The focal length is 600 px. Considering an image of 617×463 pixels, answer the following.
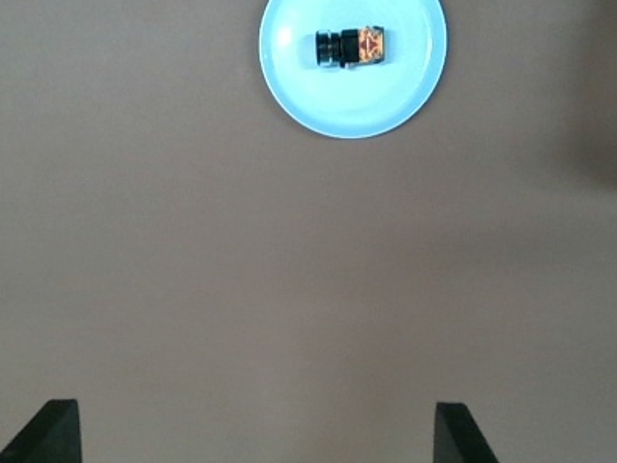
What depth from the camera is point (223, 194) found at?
658 millimetres

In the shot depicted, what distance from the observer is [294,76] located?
2.017ft

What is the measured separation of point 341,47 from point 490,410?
0.441m

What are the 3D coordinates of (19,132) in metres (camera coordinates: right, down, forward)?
(-0.321, -0.109, 0.654)

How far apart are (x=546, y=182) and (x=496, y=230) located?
0.071 m

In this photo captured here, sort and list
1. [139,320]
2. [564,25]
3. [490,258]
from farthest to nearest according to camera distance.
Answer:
[139,320] → [490,258] → [564,25]

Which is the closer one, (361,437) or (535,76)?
(535,76)

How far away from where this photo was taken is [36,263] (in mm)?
692

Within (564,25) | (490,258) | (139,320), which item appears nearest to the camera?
(564,25)

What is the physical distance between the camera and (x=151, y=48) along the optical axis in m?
0.623

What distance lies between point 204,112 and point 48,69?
6.91 inches

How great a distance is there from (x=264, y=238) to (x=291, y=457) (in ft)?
0.900

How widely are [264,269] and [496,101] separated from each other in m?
0.304

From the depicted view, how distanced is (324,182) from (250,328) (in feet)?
0.622

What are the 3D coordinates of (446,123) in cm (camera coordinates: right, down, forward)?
(14.3, -11.2, 62.3)

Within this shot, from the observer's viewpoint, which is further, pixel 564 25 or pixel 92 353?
pixel 92 353

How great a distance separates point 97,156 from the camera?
2.149ft

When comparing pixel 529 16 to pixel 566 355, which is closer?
pixel 529 16

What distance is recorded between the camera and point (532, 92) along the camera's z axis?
610 mm

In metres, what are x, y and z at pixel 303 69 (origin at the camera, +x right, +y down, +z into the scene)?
(-0.005, -0.167, 0.612)

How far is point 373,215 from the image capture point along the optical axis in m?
0.652

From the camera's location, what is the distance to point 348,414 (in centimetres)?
71.4

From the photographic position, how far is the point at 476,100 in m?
0.615
